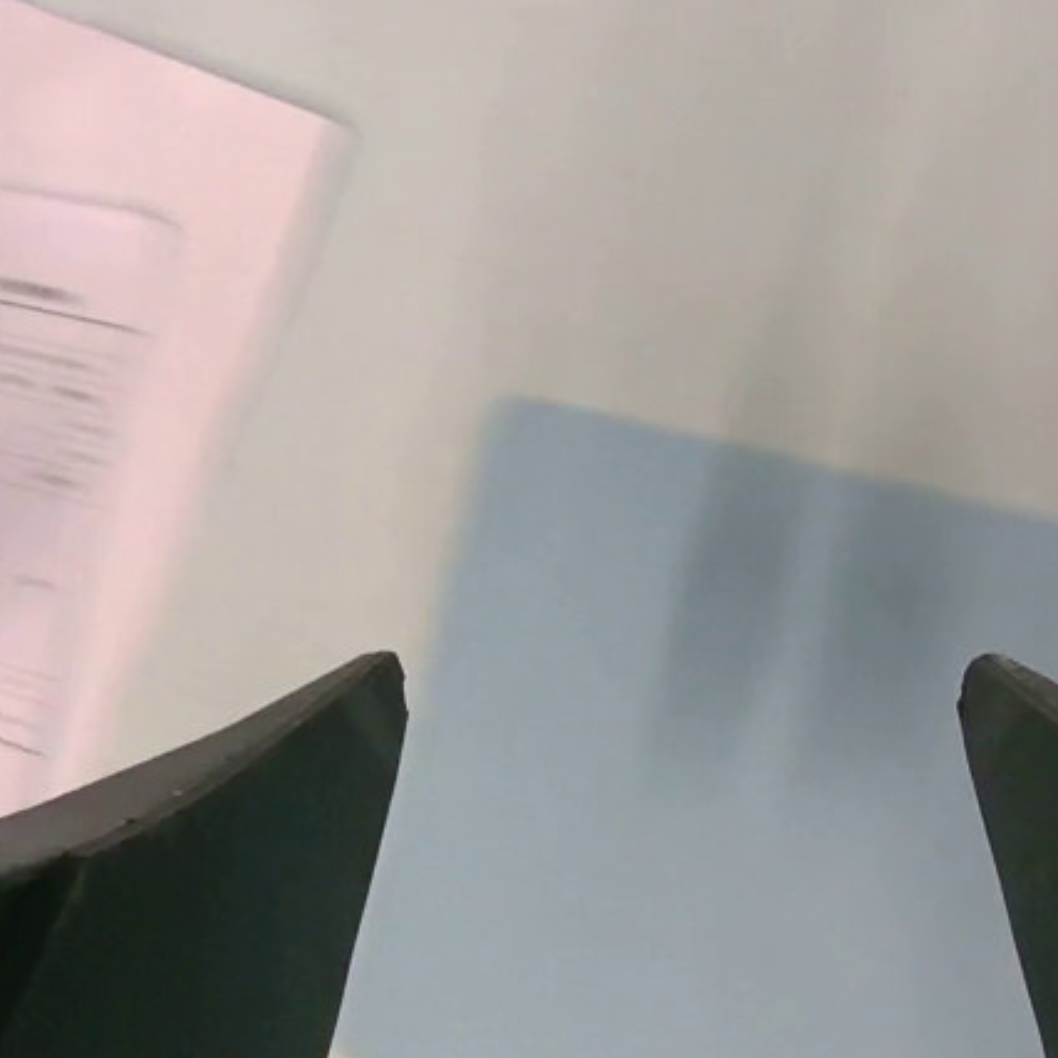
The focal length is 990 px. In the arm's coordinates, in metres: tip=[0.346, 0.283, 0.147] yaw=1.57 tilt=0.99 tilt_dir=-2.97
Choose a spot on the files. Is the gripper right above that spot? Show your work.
Files: pixel (33, 415)
Where the gripper would land: (797, 653)
Error right in the image ≈ -0.273 m
Error up in the image ≈ 0.086 m
Image right, in the arm's axes = (cos(yaw), sin(yaw)) = (cos(1.57), sin(1.57)) = (0.001, 1.000)
Image up, in the arm's axes = (-sin(yaw), cos(yaw)) = (-1.000, 0.001)
Move = error right × image right + error up × image up = -0.273 × (0.001, 1.000) + 0.086 × (-1.000, 0.001) = (-0.086, -0.273) m
Goal = tip + move = (0.346, 0.283) + (-0.086, -0.273) = (0.260, 0.010) m
Length of the move = √((-0.086)² + (-0.273)²) = 0.286 m
Lined up (within 0.02 m)? 0.286 ≥ 0.02, so no
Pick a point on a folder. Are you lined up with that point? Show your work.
Folder: pixel (875, 786)
Where the gripper would land: (797, 653)
Error right in the image ≈ 0.022 m
Error up in the image ≈ -0.038 m
Image right, in the arm's axes = (cos(yaw), sin(yaw)) = (cos(1.57), sin(1.57)) = (0.001, 1.000)
Image up, in the arm's axes = (-sin(yaw), cos(yaw)) = (-1.000, 0.001)
Move = error right × image right + error up × image up = 0.022 × (0.001, 1.000) + (-0.038) × (-1.000, 0.001) = (0.038, 0.022) m
Goal = tip + move = (0.346, 0.283) + (0.038, 0.022) = (0.384, 0.305) m
Length of the move = √(0.038² + 0.022²) = 0.044 m
Lined up (within 0.02 m)? 0.044 ≥ 0.02, so no
